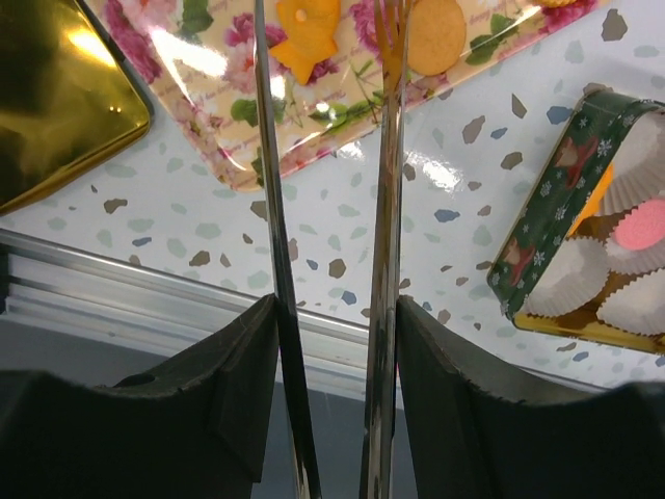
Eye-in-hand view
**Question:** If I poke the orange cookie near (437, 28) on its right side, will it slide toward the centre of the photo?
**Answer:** yes

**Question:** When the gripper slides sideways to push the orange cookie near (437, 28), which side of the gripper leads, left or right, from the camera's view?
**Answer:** right

